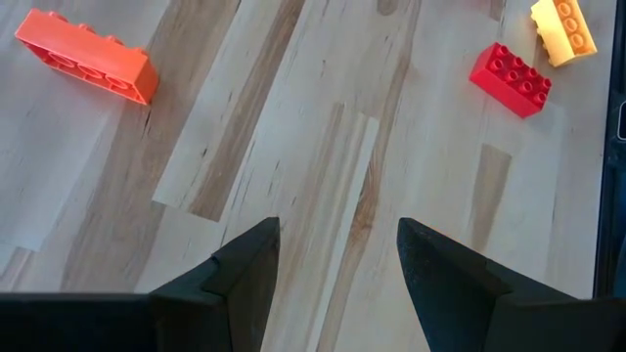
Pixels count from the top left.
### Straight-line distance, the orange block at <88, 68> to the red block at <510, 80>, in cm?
~30.7 cm

